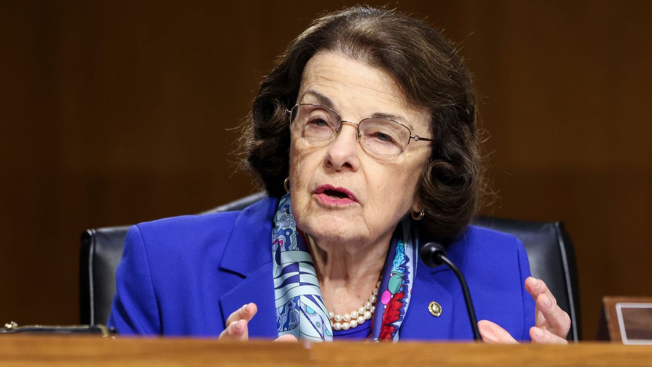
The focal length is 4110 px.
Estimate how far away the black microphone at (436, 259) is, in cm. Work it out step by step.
Opposite edges: (421, 247), (482, 339)
Real span across the view ≈ 10.4 cm
Span in pixels = √((482 - 421)² + (339 - 247)²) = 110 px
Depth = focal length · real span / span in pixels = 4110 · 10.4 / 110 = 388.6 cm
